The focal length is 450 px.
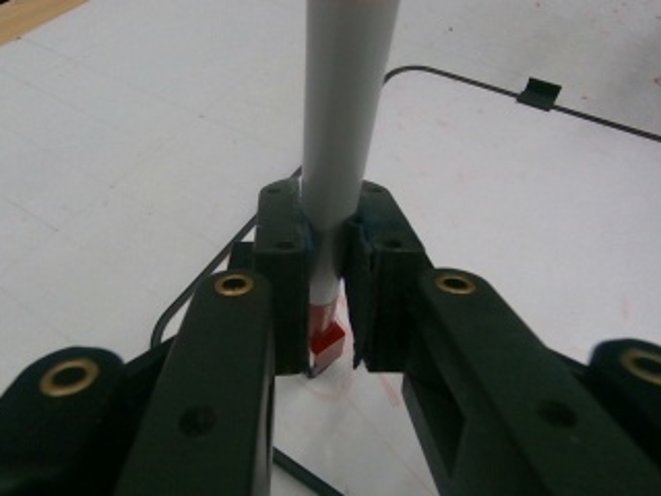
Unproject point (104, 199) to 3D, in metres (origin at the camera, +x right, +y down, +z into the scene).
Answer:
(-0.098, -0.021, 0.187)

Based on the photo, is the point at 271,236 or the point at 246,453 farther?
the point at 271,236

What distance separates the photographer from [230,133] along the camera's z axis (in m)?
0.22

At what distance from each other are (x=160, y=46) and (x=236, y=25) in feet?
0.17

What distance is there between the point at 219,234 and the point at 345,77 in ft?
0.38

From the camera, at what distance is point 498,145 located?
20.9 centimetres

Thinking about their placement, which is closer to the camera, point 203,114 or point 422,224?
point 422,224

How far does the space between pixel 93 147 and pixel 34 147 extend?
0.098 ft

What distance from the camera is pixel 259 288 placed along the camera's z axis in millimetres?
75

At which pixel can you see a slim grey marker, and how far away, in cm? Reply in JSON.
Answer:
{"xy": [345, 114], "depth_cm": 8.1}

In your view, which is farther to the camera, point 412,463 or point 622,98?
point 622,98

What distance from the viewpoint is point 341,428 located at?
0.13 meters

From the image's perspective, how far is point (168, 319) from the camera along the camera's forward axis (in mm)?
150

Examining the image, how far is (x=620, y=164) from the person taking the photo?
0.20m

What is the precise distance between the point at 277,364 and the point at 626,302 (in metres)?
0.13

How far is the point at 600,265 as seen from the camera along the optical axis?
0.17m

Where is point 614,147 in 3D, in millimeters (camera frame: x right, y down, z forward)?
(127, -45, 210)

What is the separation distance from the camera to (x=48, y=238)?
6.82 inches
